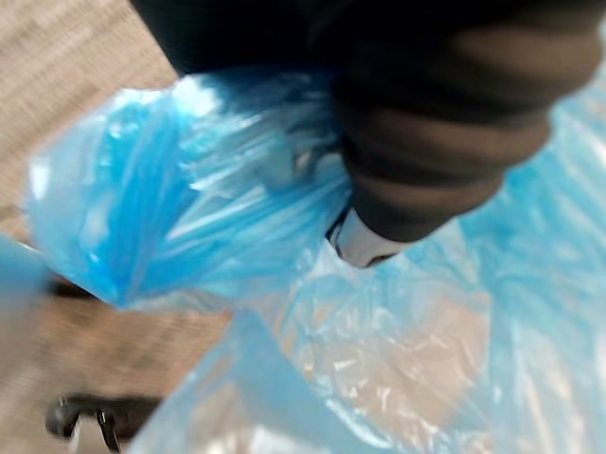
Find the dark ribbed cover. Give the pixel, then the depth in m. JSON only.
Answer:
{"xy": [426, 141], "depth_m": 0.065}

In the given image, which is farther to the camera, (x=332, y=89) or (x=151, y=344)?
(x=151, y=344)

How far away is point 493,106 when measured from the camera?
0.188 feet

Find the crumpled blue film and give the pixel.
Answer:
[189,208]

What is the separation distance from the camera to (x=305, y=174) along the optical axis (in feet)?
0.305

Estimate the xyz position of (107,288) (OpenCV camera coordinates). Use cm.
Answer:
(-9.6, 2.6, 13.4)

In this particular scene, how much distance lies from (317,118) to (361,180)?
0.020m

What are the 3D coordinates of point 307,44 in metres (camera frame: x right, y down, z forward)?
(-0.001, -0.050, 0.076)

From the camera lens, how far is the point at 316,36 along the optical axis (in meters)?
0.067

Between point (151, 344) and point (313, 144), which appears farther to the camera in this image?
point (151, 344)

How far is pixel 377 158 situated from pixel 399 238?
1.18 inches

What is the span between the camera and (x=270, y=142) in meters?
0.078

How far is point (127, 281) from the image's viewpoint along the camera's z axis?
0.102 meters

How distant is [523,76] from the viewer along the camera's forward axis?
5.1 centimetres

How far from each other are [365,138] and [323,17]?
2.7cm

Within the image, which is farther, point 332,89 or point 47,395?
point 47,395

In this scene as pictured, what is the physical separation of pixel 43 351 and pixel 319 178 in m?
0.597

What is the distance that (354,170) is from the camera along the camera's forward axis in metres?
0.081

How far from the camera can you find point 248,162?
7.9 cm
